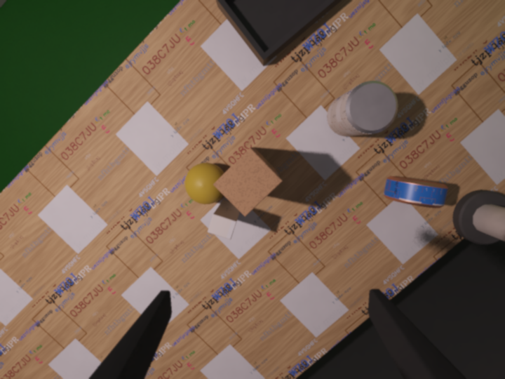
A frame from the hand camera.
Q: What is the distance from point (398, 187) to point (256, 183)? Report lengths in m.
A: 0.242 meters.
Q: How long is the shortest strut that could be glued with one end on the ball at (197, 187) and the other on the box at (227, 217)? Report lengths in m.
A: 0.006 meters.
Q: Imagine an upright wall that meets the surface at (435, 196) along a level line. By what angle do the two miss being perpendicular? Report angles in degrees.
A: 14°.
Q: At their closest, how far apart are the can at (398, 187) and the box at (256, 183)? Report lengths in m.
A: 0.174 meters.
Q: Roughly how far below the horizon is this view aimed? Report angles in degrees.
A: 82°.
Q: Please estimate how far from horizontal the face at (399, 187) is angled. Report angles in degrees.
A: 56°.
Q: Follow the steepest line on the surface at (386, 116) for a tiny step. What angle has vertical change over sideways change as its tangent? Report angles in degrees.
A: 0°.
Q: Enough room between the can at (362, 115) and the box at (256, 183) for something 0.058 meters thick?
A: Yes.
